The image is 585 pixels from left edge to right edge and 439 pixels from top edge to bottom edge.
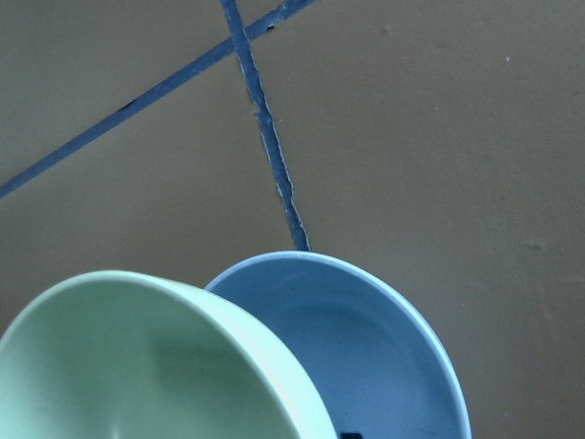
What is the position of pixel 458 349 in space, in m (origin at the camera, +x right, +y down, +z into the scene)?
(0.078, 0.061, 0.214)

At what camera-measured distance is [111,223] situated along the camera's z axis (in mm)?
321

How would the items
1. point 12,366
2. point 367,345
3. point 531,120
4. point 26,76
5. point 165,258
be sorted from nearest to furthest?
point 12,366 < point 531,120 < point 367,345 < point 165,258 < point 26,76

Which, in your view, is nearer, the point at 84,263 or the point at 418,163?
the point at 418,163

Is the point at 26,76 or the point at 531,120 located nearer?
the point at 531,120

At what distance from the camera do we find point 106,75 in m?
0.327

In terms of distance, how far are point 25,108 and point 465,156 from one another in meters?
0.342

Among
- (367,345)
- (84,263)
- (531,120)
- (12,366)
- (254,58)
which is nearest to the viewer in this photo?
(12,366)

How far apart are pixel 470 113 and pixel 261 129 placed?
0.114 meters

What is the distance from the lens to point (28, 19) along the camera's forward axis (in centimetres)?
37.0

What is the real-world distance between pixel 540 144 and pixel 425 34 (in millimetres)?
77

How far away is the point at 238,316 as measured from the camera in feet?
0.528

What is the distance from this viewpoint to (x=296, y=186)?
255mm

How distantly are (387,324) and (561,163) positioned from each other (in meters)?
0.106

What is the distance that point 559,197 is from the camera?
7.77 inches

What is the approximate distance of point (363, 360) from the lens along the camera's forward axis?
225mm

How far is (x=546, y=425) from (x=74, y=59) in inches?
14.76

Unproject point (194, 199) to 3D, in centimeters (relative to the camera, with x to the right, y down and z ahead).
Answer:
(-6.2, -1.2, 28.8)

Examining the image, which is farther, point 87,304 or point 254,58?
point 254,58

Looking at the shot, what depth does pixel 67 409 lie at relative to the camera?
176 millimetres

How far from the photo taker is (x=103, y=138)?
0.327 m

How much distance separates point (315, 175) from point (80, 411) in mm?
155

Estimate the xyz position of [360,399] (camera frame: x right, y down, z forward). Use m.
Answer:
(0.033, 0.088, 0.224)
